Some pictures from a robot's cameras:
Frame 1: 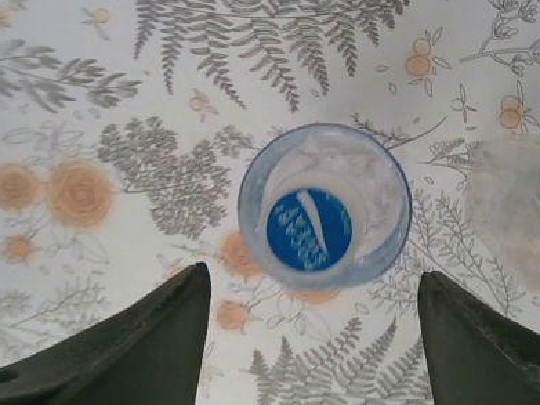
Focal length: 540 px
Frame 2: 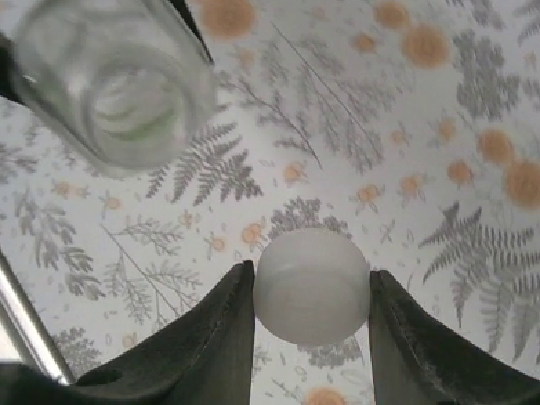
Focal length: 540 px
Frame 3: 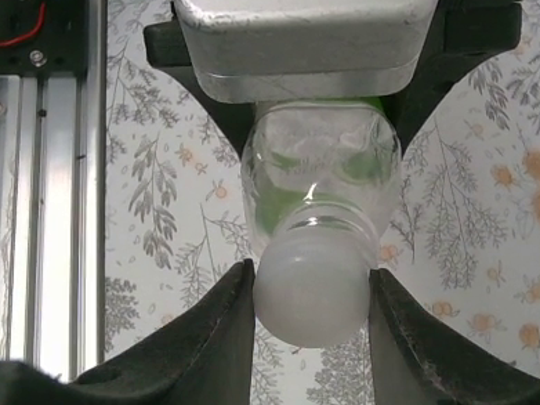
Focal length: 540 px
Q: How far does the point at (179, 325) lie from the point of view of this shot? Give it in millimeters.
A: 101 mm, roughly.
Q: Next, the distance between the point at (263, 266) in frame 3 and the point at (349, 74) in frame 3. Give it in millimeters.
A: About 75 mm apart.
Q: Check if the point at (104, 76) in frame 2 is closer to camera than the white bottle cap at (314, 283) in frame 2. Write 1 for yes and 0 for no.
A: 0
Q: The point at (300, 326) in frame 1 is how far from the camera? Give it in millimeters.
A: The point at (300, 326) in frame 1 sits about 323 mm away.
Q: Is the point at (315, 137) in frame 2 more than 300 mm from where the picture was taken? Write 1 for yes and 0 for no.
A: 1
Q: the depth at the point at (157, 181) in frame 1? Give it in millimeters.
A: The depth is 327 mm.
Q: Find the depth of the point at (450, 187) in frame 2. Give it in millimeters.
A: 429 mm.
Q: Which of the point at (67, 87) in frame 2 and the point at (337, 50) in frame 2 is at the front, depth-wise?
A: I'd say the point at (67, 87) in frame 2.
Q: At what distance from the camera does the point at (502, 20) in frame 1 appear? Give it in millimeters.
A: The point at (502, 20) in frame 1 sits about 281 mm away.
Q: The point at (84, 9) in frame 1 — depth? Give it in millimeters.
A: The depth is 321 mm.
